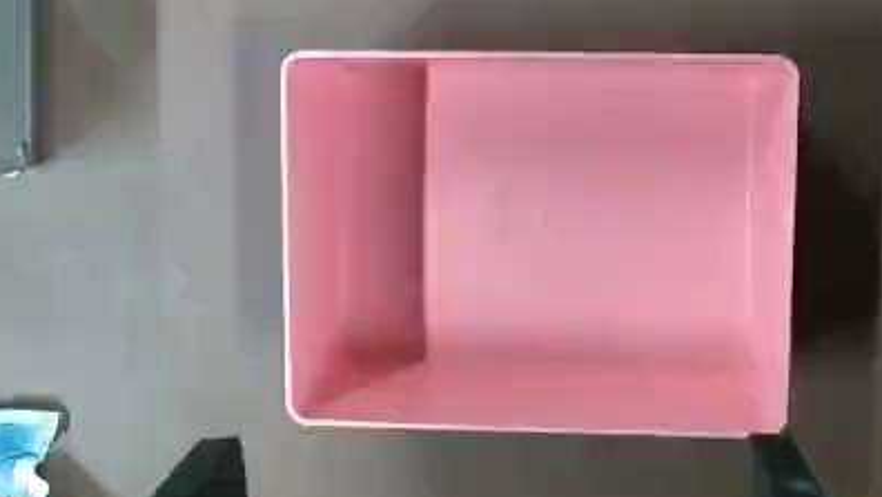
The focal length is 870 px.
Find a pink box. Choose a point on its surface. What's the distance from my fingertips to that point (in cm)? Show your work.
Where the fingertips would meet: pixel (503, 444), depth ≈ 15.6 cm
Pink box: pixel (542, 250), depth ≈ 56.3 cm
Forward = object depth - fingertip depth = 56.3 - 15.6 = 40.7 cm
Right of the fingertips ≈ 0.3 cm
Down from the fingertips ≈ 1.6 cm
Distance = √(forward² + right² + down²) = √(40.7² + 0.3² + 1.6²) = 40.7 cm
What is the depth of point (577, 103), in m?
0.551
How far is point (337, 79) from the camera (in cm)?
50.5
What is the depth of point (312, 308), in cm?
50.3
